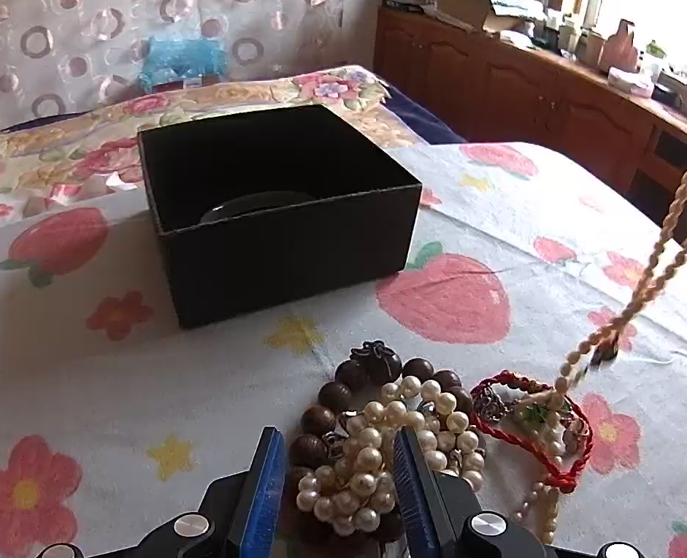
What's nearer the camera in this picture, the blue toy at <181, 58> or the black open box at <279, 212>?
Pretty sure it's the black open box.
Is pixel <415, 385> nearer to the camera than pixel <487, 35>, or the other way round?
Pretty sure it's pixel <415, 385>.
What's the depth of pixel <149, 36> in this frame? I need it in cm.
It's 162.4 cm away.
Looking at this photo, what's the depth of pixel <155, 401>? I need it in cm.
Estimated at 17.3 cm.
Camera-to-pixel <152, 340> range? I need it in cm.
19.8 cm.
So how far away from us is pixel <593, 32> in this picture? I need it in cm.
Somewhere near 133.3 cm.
